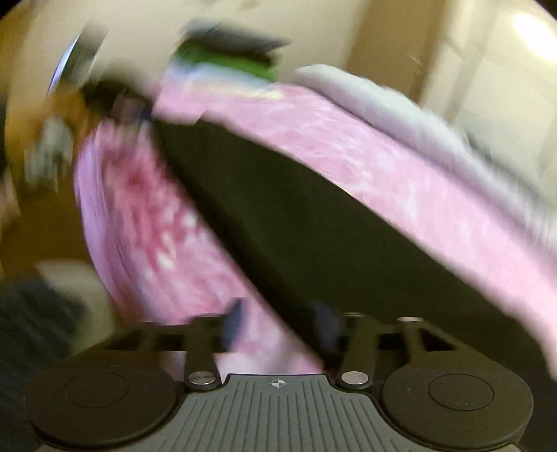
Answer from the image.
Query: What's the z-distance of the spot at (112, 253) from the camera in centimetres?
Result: around 22.4 cm
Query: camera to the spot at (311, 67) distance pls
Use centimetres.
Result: around 97.3 cm
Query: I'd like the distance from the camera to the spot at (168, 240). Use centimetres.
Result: around 20.8 cm
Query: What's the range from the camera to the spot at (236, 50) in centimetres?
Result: around 53.7 cm
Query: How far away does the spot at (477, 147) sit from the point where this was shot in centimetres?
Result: around 61.6 cm
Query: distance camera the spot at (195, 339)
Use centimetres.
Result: around 7.9 cm
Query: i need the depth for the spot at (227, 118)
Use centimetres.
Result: around 49.6 cm
